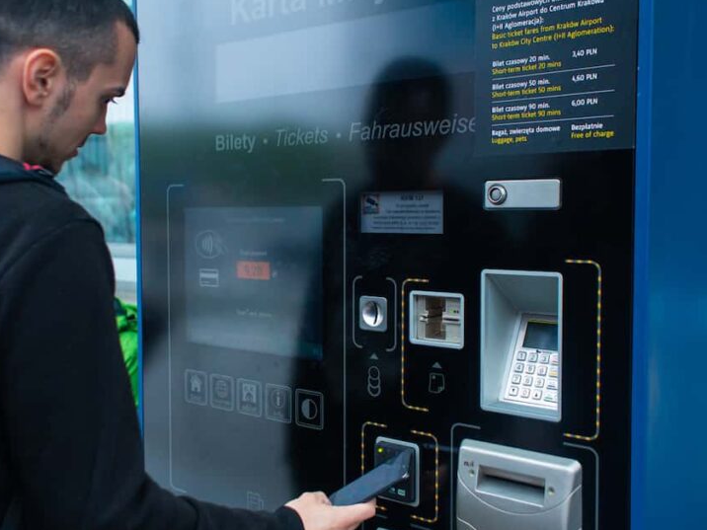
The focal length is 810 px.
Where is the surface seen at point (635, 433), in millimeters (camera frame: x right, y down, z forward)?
(460, 276, 1321)

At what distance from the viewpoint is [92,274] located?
1.02 metres

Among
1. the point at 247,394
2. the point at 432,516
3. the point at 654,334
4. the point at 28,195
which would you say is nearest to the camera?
the point at 28,195

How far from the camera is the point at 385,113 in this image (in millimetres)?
1635

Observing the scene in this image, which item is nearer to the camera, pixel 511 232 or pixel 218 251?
pixel 511 232

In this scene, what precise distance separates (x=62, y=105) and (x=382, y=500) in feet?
3.35

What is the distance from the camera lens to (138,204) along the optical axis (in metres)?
2.16

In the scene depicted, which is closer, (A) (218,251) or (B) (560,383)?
(B) (560,383)

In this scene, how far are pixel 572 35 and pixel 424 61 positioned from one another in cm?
31

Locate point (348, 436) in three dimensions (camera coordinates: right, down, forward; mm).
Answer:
(-12, 372, 1754)

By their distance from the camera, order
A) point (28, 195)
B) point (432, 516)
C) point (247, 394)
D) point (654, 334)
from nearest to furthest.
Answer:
1. point (28, 195)
2. point (654, 334)
3. point (432, 516)
4. point (247, 394)

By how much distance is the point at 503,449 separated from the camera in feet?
4.84

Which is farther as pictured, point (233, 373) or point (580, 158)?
point (233, 373)

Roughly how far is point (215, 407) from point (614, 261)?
3.67ft

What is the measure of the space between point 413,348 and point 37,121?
0.83 m

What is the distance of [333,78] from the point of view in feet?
5.66

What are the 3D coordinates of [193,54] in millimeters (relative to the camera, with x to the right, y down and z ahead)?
(-400, -524, 2001)

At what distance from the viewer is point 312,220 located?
178cm

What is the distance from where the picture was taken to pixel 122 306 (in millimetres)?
3699

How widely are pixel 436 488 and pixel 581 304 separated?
489mm

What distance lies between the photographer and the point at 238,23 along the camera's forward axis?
190cm

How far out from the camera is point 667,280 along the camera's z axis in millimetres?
1371

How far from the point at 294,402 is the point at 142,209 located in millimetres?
690
